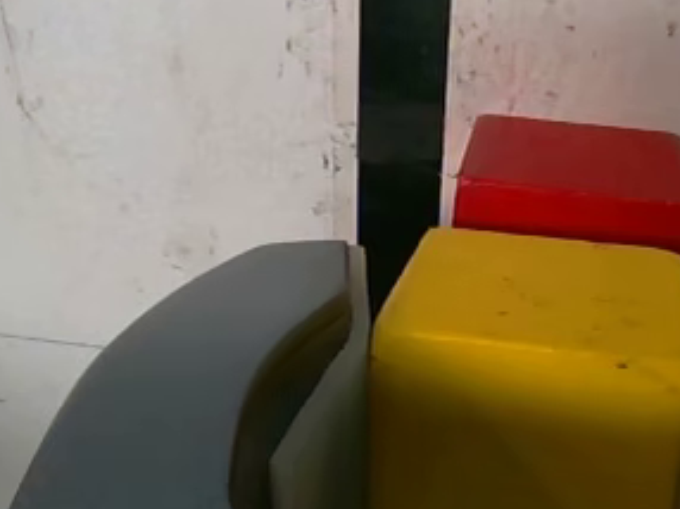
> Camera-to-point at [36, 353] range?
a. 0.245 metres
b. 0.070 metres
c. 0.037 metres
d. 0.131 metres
a
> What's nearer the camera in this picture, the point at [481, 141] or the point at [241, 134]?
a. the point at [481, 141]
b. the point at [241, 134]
a
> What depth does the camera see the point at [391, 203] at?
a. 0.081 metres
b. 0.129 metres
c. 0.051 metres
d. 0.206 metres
d
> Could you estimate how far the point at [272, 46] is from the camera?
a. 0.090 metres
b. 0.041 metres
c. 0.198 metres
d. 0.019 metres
c
